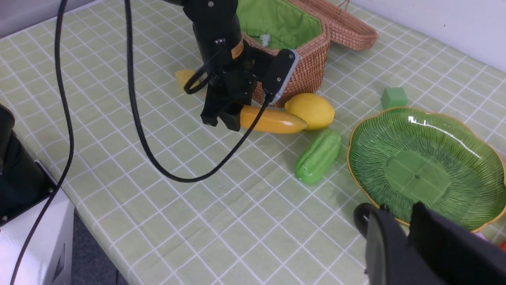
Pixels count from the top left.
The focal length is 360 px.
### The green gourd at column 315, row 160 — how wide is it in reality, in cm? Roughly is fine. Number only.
5

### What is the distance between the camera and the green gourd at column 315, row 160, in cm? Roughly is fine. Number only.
57

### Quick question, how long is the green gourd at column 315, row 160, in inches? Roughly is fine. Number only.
4

